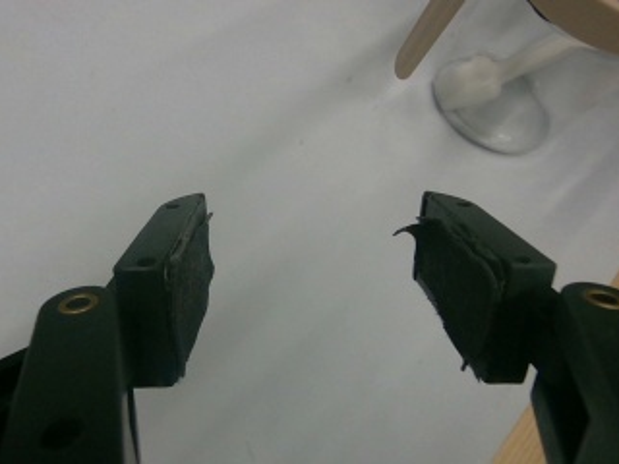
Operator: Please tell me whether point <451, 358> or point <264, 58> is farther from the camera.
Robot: point <264, 58>
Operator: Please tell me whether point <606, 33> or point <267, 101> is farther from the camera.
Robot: point <267, 101>
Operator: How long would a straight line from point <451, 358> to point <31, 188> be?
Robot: 20.1 centimeters
